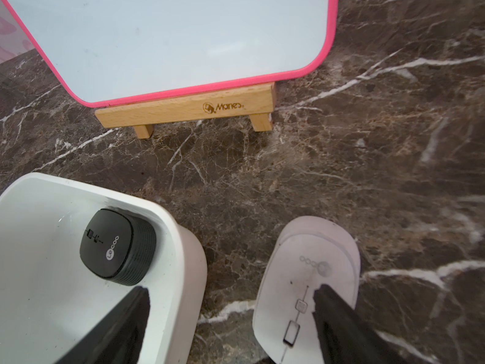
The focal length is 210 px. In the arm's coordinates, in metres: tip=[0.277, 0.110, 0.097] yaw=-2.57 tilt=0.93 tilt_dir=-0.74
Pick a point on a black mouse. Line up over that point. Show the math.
Black mouse: pixel (116, 248)
Going straight down, the gripper lands at: (257, 292)
Error right in the image ≈ -0.126 m
Error up in the image ≈ 0.033 m
Image right, in the arm's axes = (cos(yaw), sin(yaw)) = (cos(-2.57), sin(-2.57)) = (-0.841, -0.541)
Image up, in the arm's axes = (-sin(yaw), cos(yaw)) = (0.541, -0.841)
Move = error right × image right + error up × image up = -0.126 × (-0.841, -0.541) + 0.033 × (0.541, -0.841) = (0.124, 0.040) m
New position = tip + move = (0.277, 0.110) + (0.124, 0.040) = (0.401, 0.150) m
Length of the move = √(0.124² + 0.040²) = 0.130 m
Lined up to begin with (within 0.02 m)? 0.130 ≥ 0.02, so no
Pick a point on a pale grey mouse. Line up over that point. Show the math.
Pale grey mouse: pixel (306, 283)
Going straight down, the gripper lands at: (257, 292)
Error right in the image ≈ 0.034 m
Error up in the image ≈ 0.007 m
Image right, in the arm's axes = (cos(yaw), sin(yaw)) = (cos(-2.57), sin(-2.57)) = (-0.841, -0.541)
Image up, in the arm's axes = (-sin(yaw), cos(yaw)) = (0.541, -0.841)
Move = error right × image right + error up × image up = 0.034 × (-0.841, -0.541) + 0.007 × (0.541, -0.841) = (-0.025, -0.024) m
New position = tip + move = (0.277, 0.110) + (-0.025, -0.024) = (0.252, 0.086) m
Length of the move = √((-0.025)² + (-0.024)²) = 0.035 m
Lined up to begin with (within 0.02 m)? 0.035 ≥ 0.02, so no
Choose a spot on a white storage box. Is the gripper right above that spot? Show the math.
White storage box: pixel (15, 187)
Going straight down, the gripper lands at: (257, 292)
Error right in the image ≈ -0.250 m
Error up in the image ≈ 0.092 m
Image right, in the arm's axes = (cos(yaw), sin(yaw)) = (cos(-2.57), sin(-2.57)) = (-0.841, -0.541)
Image up, in the arm's axes = (-sin(yaw), cos(yaw)) = (0.541, -0.841)
Move = error right × image right + error up × image up = -0.250 × (-0.841, -0.541) + 0.092 × (0.541, -0.841) = (0.260, 0.058) m
New position = tip + move = (0.277, 0.110) + (0.260, 0.058) = (0.537, 0.168) m
Length of the move = √(0.260² + 0.058²) = 0.266 m
Lined up (within 0.02 m)? 0.266 ≥ 0.02, so no
